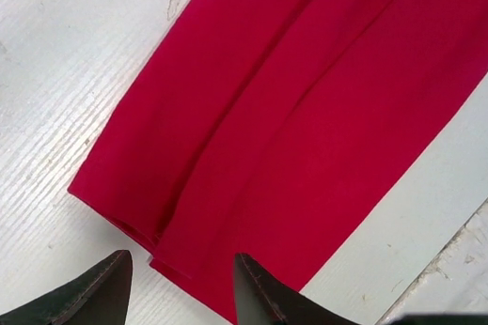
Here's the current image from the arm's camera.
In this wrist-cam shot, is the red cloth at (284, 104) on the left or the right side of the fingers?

Right.

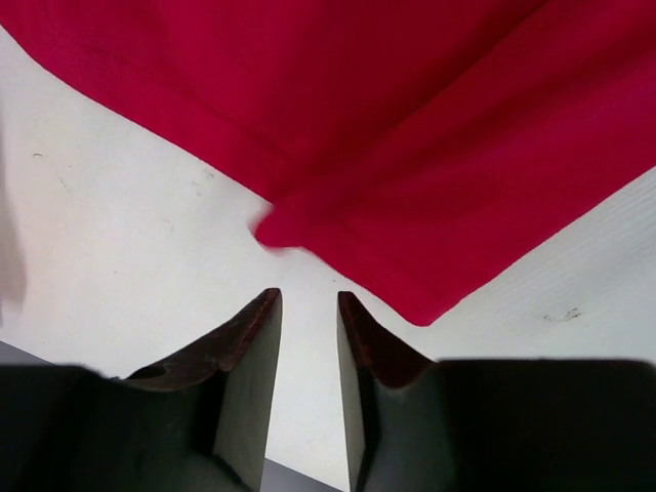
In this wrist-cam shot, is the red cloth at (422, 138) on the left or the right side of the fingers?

Right.

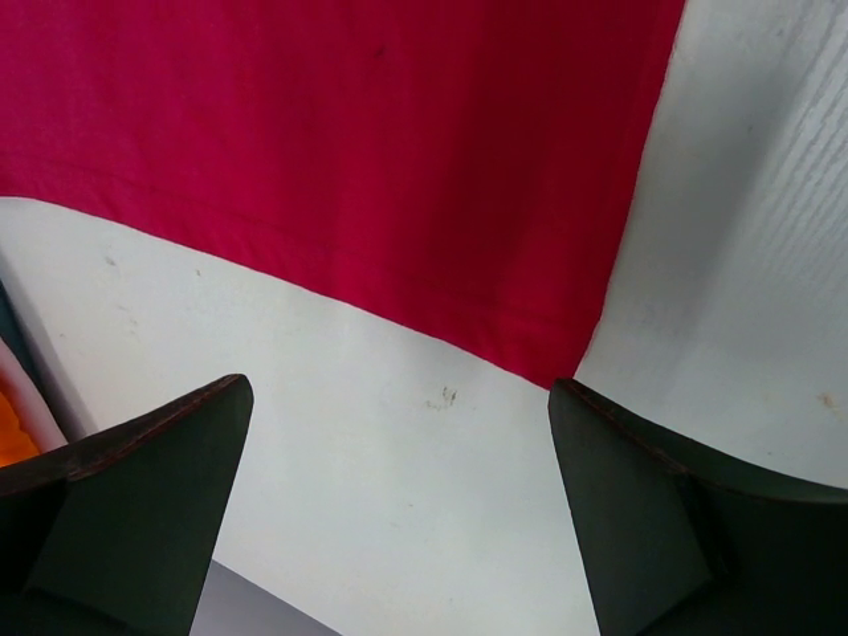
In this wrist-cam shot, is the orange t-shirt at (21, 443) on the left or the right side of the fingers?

Left.

